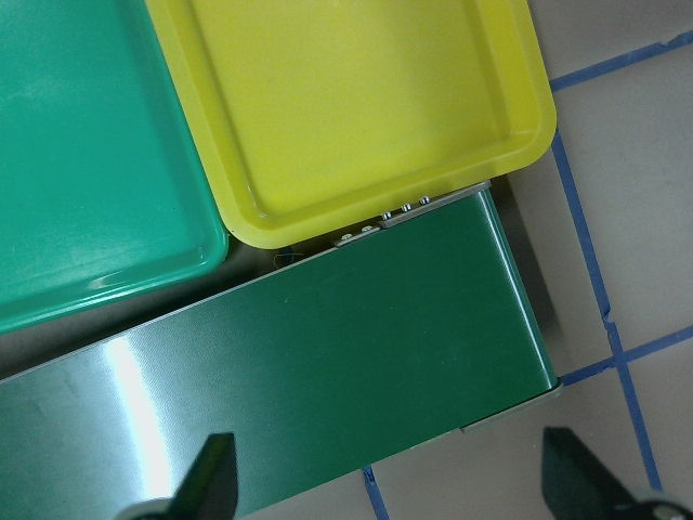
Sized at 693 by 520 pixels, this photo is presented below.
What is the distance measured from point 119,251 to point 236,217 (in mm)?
103

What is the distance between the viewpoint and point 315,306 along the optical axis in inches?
13.44

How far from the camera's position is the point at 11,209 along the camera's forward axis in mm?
384

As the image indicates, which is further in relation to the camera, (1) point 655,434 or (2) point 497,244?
(1) point 655,434

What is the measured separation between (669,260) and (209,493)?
44.1 centimetres

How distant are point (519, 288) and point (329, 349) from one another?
5.44 inches

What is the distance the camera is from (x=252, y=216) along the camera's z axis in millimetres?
382

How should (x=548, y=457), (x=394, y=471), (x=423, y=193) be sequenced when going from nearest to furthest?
(x=548, y=457)
(x=423, y=193)
(x=394, y=471)

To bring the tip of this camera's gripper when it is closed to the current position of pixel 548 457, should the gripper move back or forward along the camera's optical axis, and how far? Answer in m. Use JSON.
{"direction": "back", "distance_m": 0.019}

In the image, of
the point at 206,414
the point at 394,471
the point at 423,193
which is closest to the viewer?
the point at 206,414

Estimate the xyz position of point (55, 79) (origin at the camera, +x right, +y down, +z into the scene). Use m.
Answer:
(-0.221, -0.136, 0.377)

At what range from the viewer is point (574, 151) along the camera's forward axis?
414 millimetres

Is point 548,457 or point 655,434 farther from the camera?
point 655,434

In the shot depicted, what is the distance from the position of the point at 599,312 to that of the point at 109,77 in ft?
1.436

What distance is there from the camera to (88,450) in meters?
0.338

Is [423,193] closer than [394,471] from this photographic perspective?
Yes

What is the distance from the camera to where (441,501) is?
17.13 inches

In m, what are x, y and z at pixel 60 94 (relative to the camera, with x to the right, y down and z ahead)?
(-0.218, -0.125, 0.379)

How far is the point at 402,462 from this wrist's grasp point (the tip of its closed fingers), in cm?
29.3

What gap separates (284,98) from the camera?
1.282 feet

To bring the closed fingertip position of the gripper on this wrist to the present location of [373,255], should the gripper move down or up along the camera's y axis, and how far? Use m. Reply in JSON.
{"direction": "up", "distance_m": 0.061}

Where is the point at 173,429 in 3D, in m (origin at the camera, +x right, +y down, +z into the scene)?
(-0.118, 0.115, 0.341)

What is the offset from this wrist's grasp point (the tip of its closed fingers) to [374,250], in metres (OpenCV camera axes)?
(0.005, -0.064, 0.181)

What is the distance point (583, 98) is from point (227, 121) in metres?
0.286

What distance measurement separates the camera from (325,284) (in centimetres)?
34.1

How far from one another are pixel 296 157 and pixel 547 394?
0.256 metres

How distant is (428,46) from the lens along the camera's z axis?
39.5 cm
